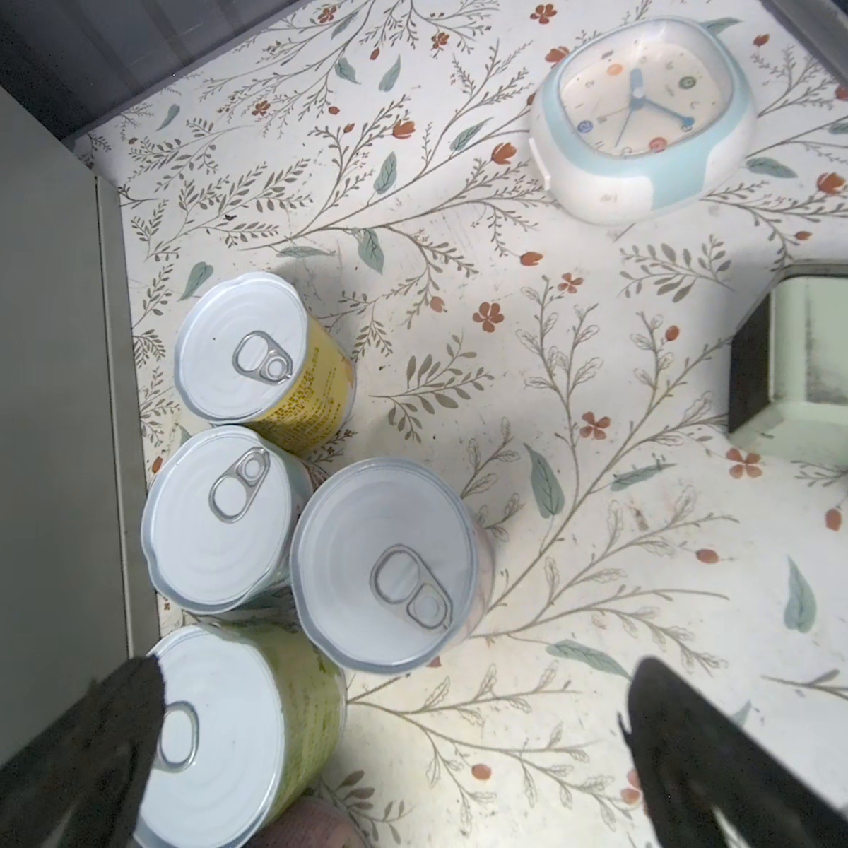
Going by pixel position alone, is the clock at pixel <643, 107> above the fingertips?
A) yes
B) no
A)
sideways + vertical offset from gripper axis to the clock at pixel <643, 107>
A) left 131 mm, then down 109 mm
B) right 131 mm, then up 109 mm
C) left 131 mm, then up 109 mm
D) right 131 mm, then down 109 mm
B)
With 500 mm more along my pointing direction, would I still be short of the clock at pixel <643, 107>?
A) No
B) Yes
A)
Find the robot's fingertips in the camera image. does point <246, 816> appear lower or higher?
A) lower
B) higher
A)
